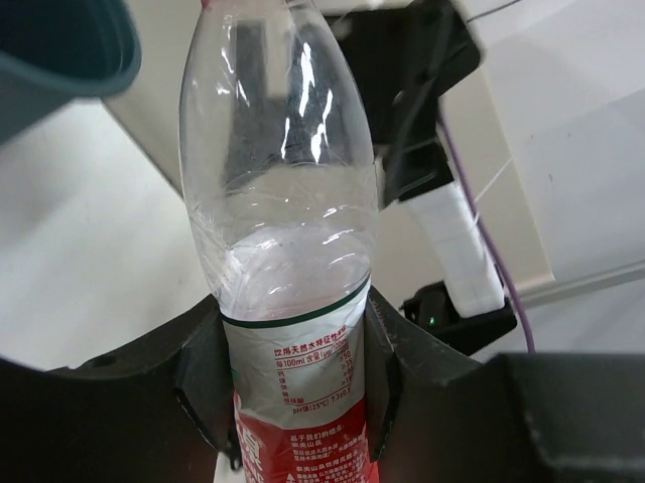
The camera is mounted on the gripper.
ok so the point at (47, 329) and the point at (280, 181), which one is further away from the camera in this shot point at (47, 329)
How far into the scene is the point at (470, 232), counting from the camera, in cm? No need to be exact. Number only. 41
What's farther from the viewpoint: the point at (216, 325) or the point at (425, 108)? point at (425, 108)
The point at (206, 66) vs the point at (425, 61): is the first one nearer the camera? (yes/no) Yes
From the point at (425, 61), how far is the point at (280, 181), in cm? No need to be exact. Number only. 17
